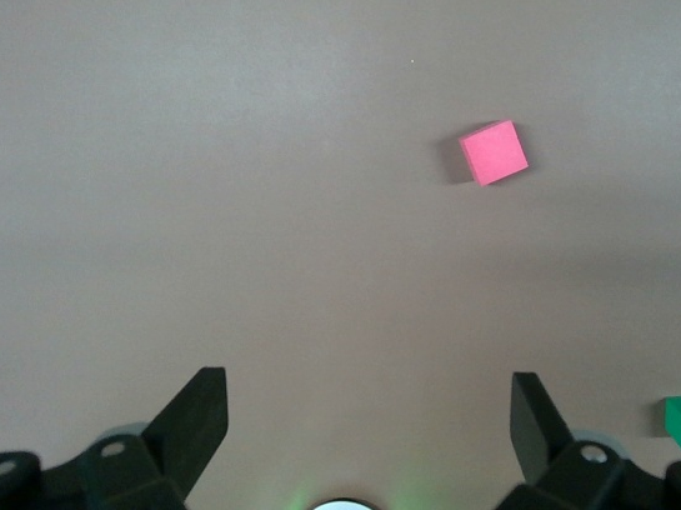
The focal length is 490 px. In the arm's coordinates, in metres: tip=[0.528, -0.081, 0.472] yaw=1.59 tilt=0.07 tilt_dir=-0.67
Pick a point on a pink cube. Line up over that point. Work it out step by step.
Pink cube: pixel (491, 148)
Going straight down, the gripper lands at: (408, 212)
Offset right in the picture ~ 0.100 m
Offset up in the picture ~ 0.081 m
Picture right, in the arm's axes = (cos(yaw), sin(yaw)) = (cos(1.59), sin(1.59)) = (-0.019, 1.000)
Picture up, in the arm's axes = (-sin(yaw), cos(yaw)) = (-1.000, -0.019)
Move = offset right * picture right + offset up * picture up = 0.100 * (-0.019, 1.000) + 0.081 * (-1.000, -0.019) = (-0.083, 0.098) m
New position = tip + move = (0.528, -0.081) + (-0.083, 0.098) = (0.445, 0.017) m
Distance to move = sqrt((-0.083)**2 + 0.098**2) = 0.128 m
Lined up before the move (within 0.02 m)? 0.128 >= 0.02, so no
